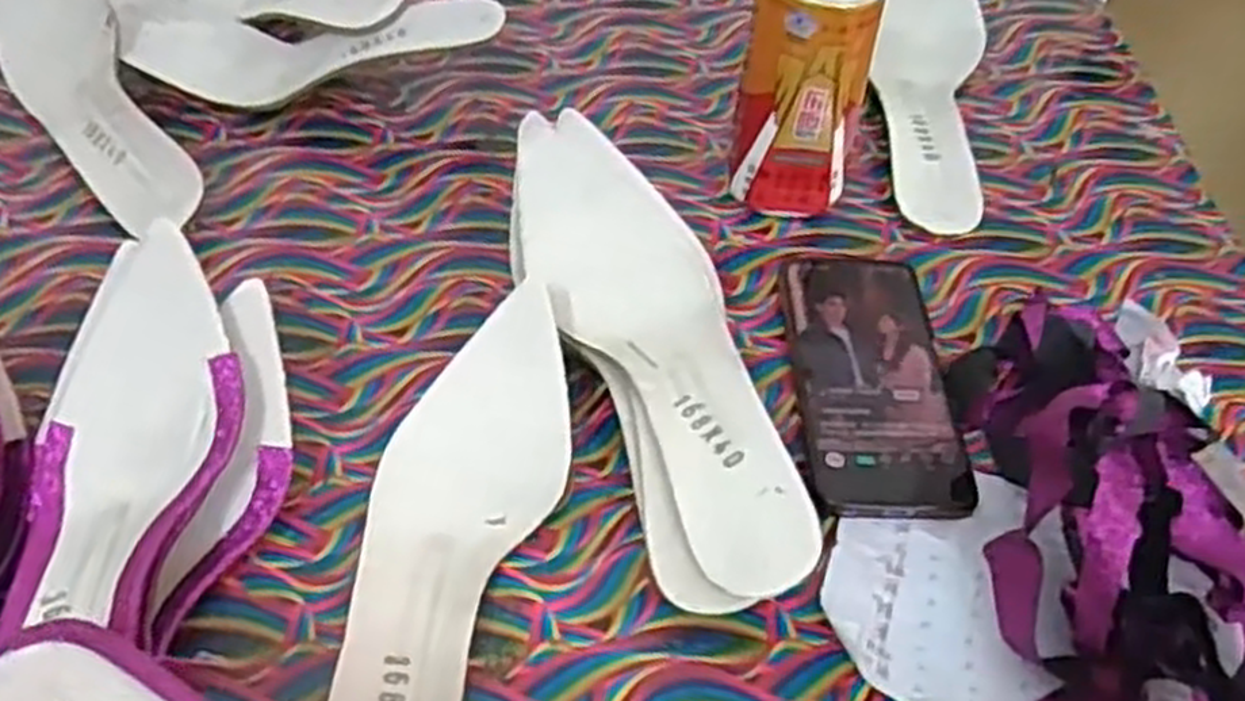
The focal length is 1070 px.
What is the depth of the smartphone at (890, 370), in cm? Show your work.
Edge pixels: (845, 256), (897, 518)
Actual size parallel to the image plane: about 13.5 cm
Apparent size = sqrt((897 - 845)^2 + (518 - 256)^2) = 267 px
Distance = focal length * actual size / apparent size = 1070 * 13.5 / 267 = 54.1 cm
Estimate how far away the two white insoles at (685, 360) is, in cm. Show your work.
Edge pixels: (532, 110), (765, 600)
Actual size parallel to the image plane: about 25.3 cm
Apparent size = sqrt((765 - 532)^2 + (600 - 110)^2) = 543 px
Distance = focal length * actual size / apparent size = 1070 * 25.3 / 543 = 49.9 cm
